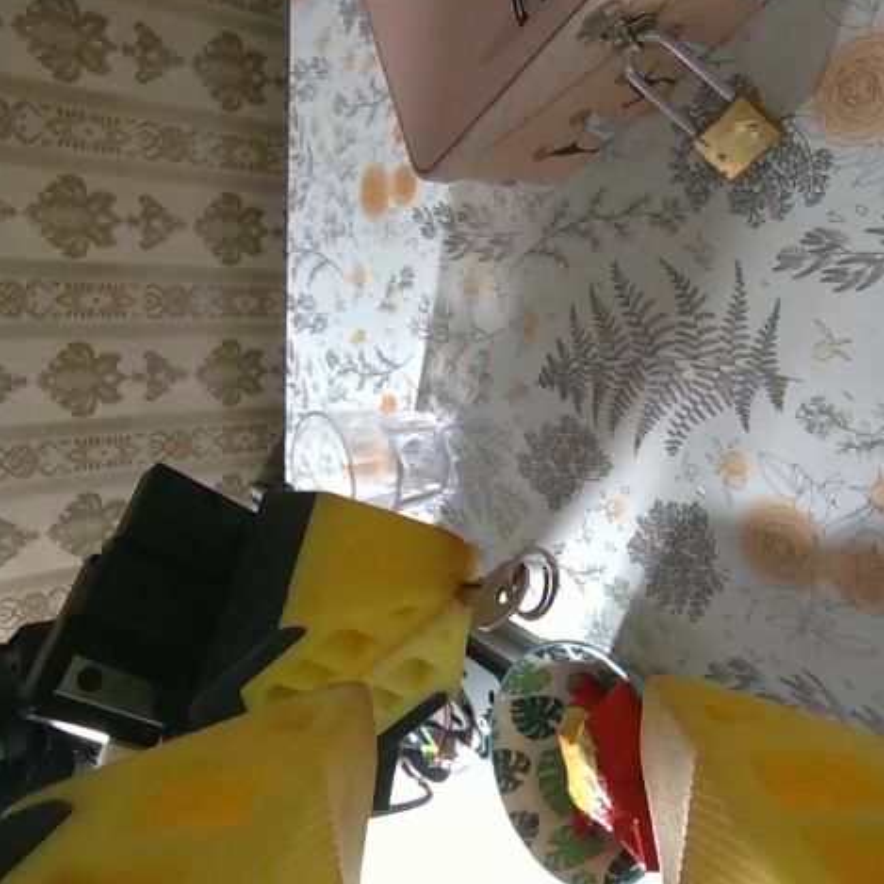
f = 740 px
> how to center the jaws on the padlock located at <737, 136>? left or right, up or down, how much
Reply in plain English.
4.0 inches to the right and 2.1 inches up, then it's aligned.
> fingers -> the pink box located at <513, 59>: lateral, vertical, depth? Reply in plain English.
It needs 0.3 inches to the right, 3.3 inches up and 11.0 inches forward.
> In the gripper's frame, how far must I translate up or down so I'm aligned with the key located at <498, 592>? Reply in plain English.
The gripper's vertical error to the key located at <498, 592>, expressed in its own frame, is 1.5 inches down.
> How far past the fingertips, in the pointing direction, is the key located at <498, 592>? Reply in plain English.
Roughly 2.9 inches ahead of the tips.
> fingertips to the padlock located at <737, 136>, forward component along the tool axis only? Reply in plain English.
10.4 inches or so.
